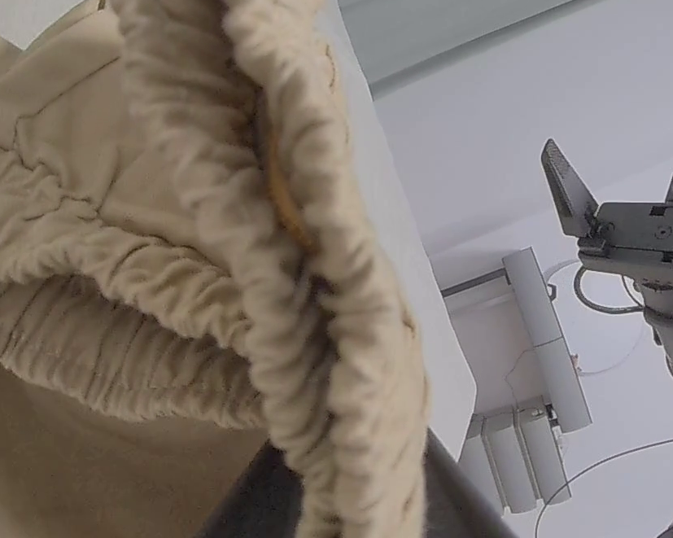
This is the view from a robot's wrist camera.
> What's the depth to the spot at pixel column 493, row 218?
About 2.1 metres.
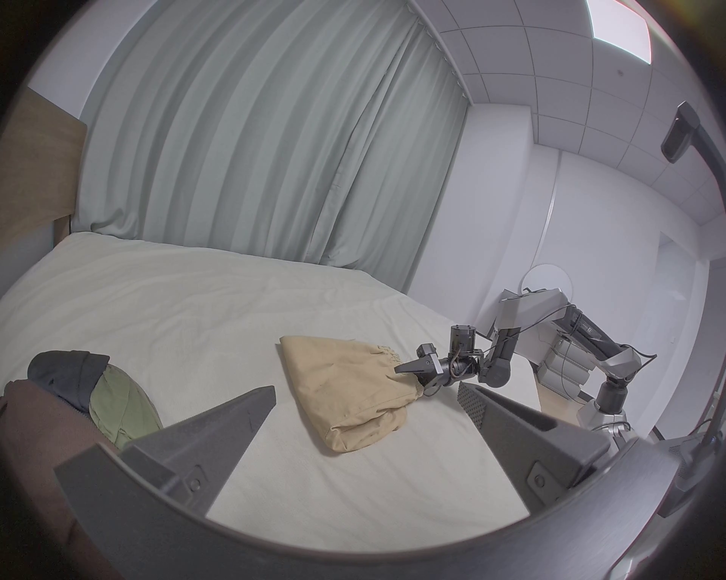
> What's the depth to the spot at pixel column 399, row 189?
About 1.6 metres.
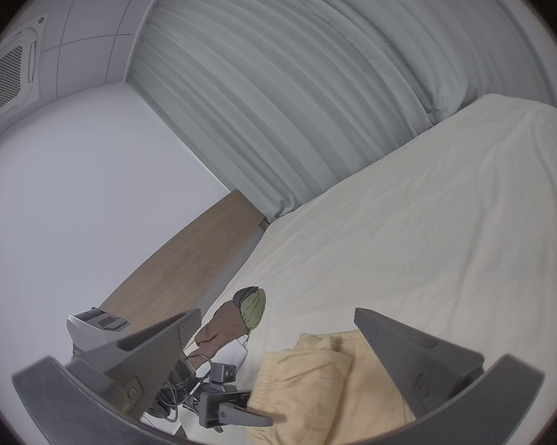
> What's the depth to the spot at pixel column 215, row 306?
About 0.9 metres.
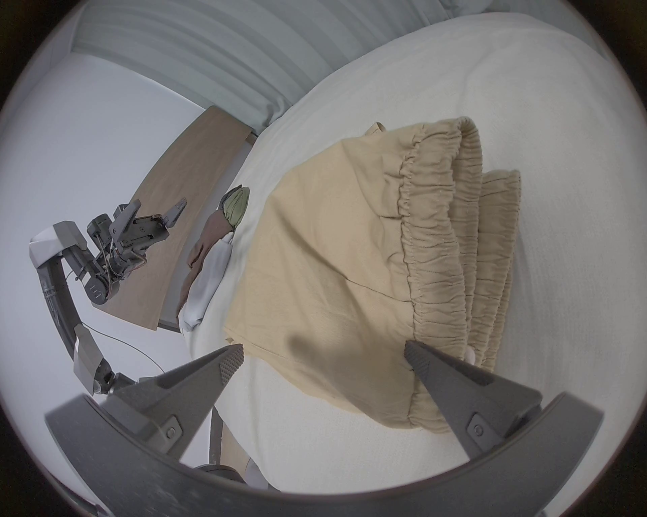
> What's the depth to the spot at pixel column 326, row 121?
About 0.3 metres.
